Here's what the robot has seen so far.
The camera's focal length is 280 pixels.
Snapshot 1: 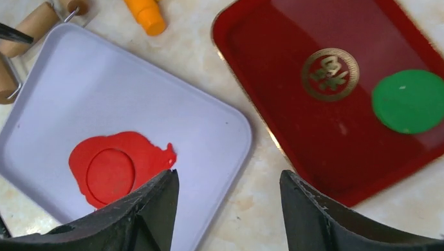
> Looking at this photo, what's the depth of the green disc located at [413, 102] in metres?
0.251 metres
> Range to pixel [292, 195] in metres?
0.114 metres
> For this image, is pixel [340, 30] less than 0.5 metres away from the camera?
Yes
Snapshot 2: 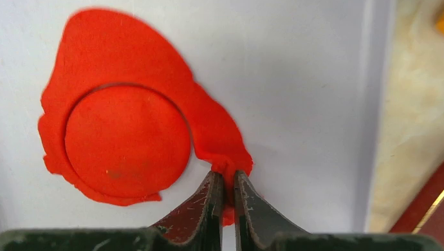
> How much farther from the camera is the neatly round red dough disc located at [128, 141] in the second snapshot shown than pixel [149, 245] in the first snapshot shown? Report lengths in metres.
0.052 metres
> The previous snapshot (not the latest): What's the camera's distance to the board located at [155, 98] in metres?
0.335 metres
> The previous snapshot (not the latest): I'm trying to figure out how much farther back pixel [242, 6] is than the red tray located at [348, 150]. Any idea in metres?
0.044 metres
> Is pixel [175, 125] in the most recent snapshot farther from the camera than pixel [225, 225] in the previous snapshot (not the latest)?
No
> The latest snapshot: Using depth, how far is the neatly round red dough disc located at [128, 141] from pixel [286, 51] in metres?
0.096 metres
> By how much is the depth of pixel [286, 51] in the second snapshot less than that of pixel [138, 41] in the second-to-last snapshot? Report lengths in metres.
0.205 metres
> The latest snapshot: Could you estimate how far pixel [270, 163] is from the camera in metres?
0.165 metres
